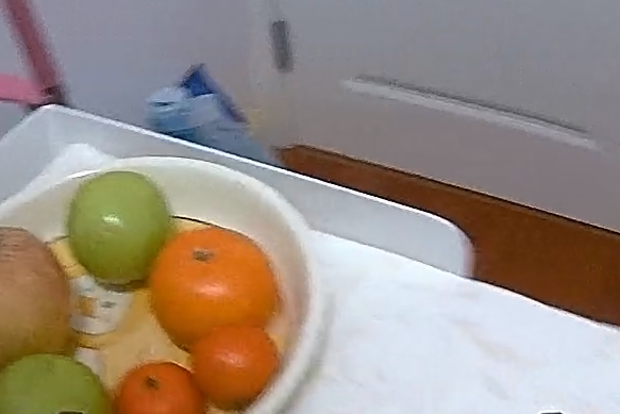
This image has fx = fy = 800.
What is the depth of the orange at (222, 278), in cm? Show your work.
Real span ~ 5.4 cm
Edges: (152, 299), (270, 265)
Span in the image = sqrt((270 - 152)**2 + (299 - 265)**2) = 123 px
Depth = focal length * real span / span in the image = 800 * 5.4 / 123 = 35.1 cm
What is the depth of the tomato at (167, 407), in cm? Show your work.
Real span ~ 3.7 cm
Edges: (114, 407), (204, 407)
Span in the image = 204 - 114 = 90 px
Depth = focal length * real span / span in the image = 800 * 3.7 / 90 = 32.9 cm
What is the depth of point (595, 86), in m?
1.227
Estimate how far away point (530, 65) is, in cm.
127.0
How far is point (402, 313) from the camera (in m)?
0.371
